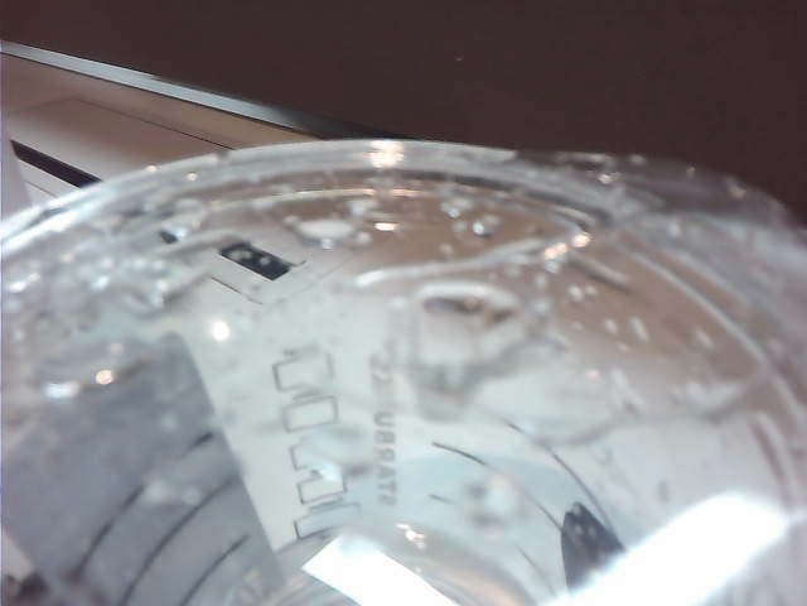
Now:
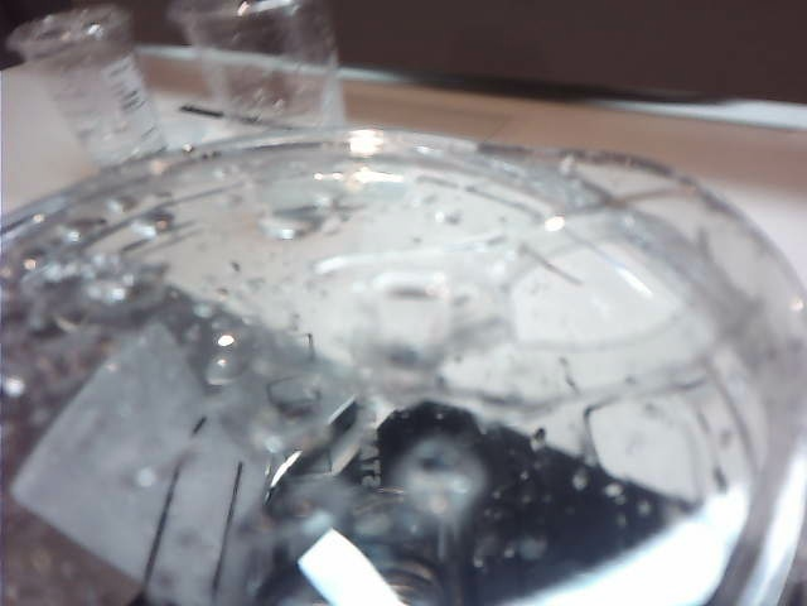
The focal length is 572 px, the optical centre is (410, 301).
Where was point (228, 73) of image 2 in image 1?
out of view
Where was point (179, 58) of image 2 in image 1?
[32, 65]
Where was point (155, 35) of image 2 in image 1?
[8, 35]
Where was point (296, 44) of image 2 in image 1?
out of view
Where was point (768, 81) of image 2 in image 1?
out of view
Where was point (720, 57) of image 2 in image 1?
[741, 146]
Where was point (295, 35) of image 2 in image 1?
out of view
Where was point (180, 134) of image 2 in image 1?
out of view
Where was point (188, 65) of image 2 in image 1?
[36, 74]
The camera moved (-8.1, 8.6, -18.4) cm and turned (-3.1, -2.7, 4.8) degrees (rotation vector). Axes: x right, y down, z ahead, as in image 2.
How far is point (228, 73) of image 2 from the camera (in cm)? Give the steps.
In image 1: out of view, so can't triangulate
Depth ~ 32.3 cm
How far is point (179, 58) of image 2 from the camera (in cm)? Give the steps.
In image 1: (32, 65)
Lens distortion: small
Corrected for the turn = (32, 65) rotated by (3.1, 2.7, -4.8) degrees = (42, 67)
Parallax in x = 42 - 179 = -137 px
Pixels from centre = 42 - 410 = -368 px
Depth = (focal length * move right - pixels from centre * move ahead) / parallax = (572 * (-8.1) - (-368) * (-18.4)) / (-137) = (-4633.2 - 6771.2) / (-137) = -11404.4 / (-137) = 83.2 cm
